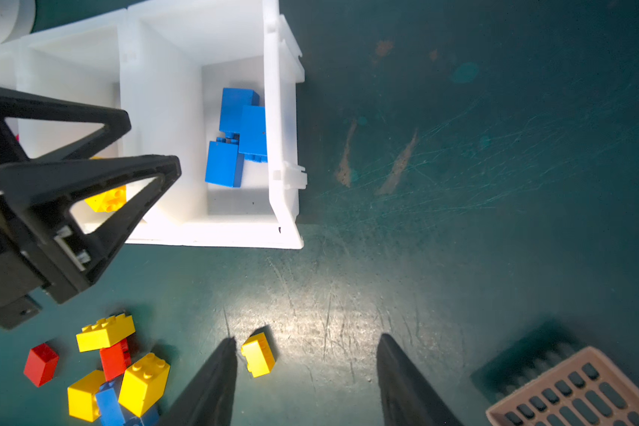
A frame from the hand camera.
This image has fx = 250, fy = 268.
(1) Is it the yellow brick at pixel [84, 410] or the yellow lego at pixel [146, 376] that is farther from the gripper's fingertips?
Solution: the yellow brick
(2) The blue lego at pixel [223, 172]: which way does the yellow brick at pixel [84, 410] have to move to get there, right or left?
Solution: right
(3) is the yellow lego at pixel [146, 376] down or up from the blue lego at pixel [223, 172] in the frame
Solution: down
